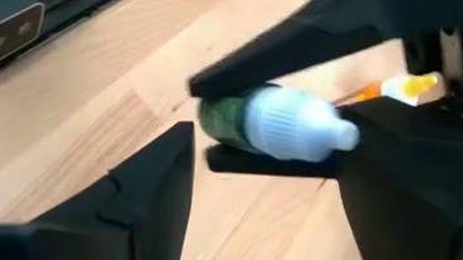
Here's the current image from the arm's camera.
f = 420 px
### If you kept only the pixel columns with index below width / 2, would the white cap at <307, 127> still be visible?
[1] no
[2] yes
1

### In a horizontally flipped copy of this photo, is the white cap at <307, 127> to the left or right of the small green bottle at <226, 114>?
[1] right
[2] left
2

